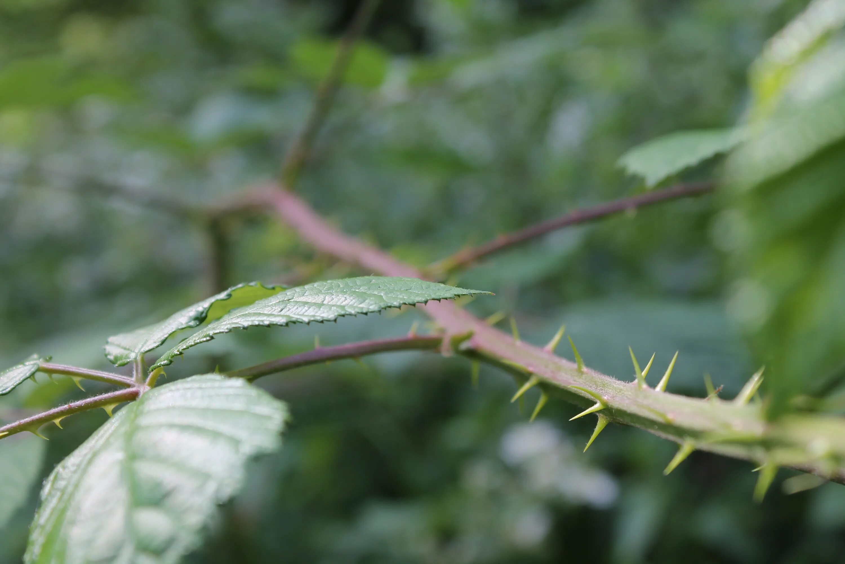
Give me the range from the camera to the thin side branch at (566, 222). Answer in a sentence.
The depth at the thin side branch at (566, 222) is 246 mm.
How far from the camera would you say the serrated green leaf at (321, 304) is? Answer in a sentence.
The estimated depth of the serrated green leaf at (321, 304) from the camera is 162 mm.
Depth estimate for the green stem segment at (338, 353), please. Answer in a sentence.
Looking through the camera, the green stem segment at (338, 353) is about 178 mm away.
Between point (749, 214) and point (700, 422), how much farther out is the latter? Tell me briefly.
The extra depth of point (700, 422) over point (749, 214) is 34 mm.
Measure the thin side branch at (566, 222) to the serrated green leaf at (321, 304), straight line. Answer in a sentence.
Measured in 3D, the distance from the thin side branch at (566, 222) to the serrated green leaf at (321, 304) is 107 mm.
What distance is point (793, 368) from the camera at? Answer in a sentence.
Relative to the camera, point (793, 368) sits at a depth of 107 mm.
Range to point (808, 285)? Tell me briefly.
The distance between the lens and point (808, 285) is 106 mm.
